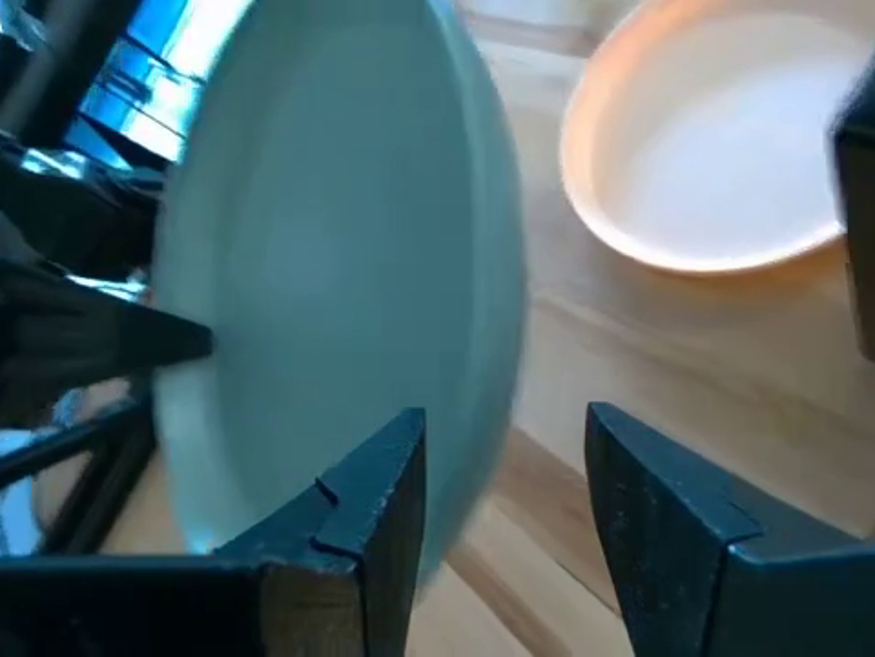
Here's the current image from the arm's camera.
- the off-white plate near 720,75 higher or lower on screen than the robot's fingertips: higher
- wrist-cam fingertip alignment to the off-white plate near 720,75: 0.142 metres right, 0.073 metres up
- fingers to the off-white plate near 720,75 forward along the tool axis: 0.267 metres
